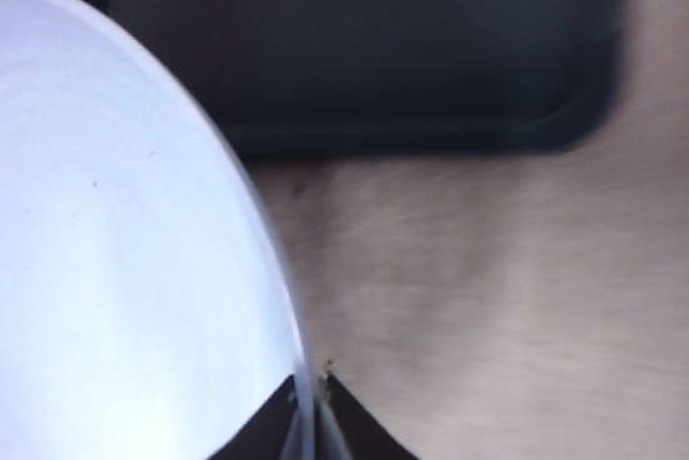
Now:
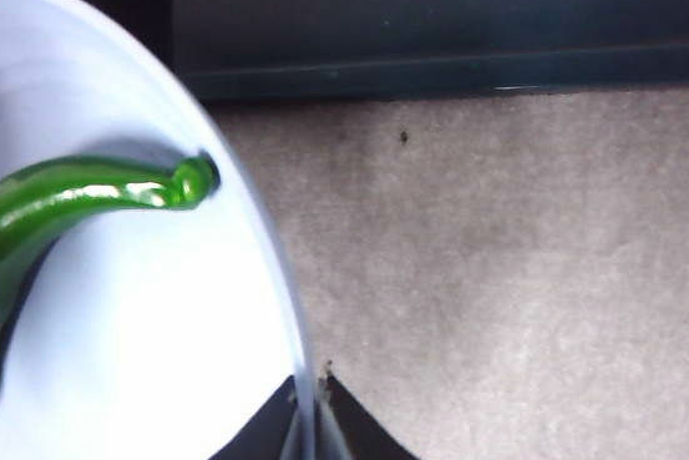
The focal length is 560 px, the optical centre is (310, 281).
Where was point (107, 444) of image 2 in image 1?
[31, 455]
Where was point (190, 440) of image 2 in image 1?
[106, 446]
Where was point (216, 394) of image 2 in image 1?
[130, 402]
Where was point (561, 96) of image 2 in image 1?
[424, 160]
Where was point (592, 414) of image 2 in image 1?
[456, 421]
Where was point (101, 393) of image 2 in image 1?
[28, 407]
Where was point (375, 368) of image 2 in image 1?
hidden
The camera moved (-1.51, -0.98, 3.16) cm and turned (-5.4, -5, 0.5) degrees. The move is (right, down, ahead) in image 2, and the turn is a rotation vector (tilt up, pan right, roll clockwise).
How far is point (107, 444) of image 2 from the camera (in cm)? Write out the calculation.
In image 1: (31, 455)
Lens distortion: small
Corrected for the turn = (31, 455) rotated by (5.4, 5, -0.5) degrees = (97, 395)
Parallax in y = 395 - 444 = -49 px
Pixels from centre = 395 - 281 = 114 px
Depth = (focal length * move down - pixels from centre * move ahead) / parallax = (560 * (-0.98) - 114 * 3.16) / (-49) = (-548.8 - 360.24) / (-49) = -909.04 / (-49) = 18.6 cm
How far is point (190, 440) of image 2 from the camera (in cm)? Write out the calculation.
In image 1: (106, 446)
Lens distortion: small
Corrected for the turn = (106, 446) rotated by (5.4, 5, -0.5) degrees = (165, 388)
Parallax in y = 388 - 440 = -52 px
Pixels from centre = 388 - 281 = 107 px
Depth = (focal length * move down - pixels from centre * move ahead) / parallax = (560 * (-0.98) - 107 * 3.16) / (-52) = (-548.8 - 338.12) / (-52) = -886.92 / (-52) = 17.1 cm
